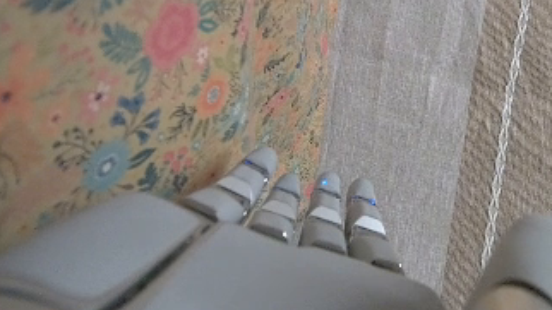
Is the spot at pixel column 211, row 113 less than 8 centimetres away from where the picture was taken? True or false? False
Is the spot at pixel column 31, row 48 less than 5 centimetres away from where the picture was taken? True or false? False
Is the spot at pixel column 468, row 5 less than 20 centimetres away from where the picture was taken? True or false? False
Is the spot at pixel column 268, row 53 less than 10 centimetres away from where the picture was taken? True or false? False
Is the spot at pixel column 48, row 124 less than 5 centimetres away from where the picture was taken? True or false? False
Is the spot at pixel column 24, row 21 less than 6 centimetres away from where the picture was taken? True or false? False
